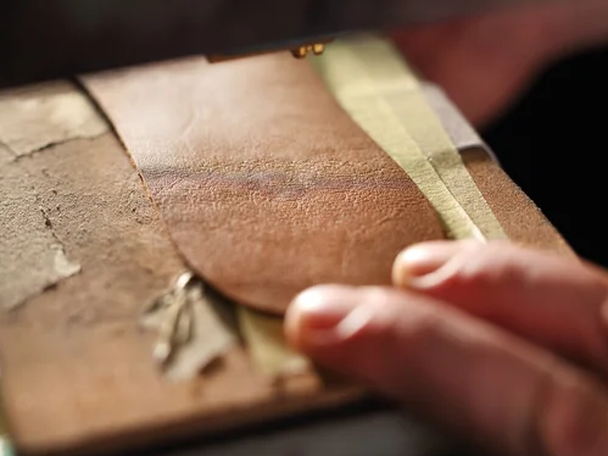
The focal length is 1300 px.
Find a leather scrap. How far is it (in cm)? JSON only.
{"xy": [263, 176], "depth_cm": 21.3}
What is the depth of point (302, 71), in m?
0.246
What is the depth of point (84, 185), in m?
0.216
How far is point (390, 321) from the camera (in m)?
0.179
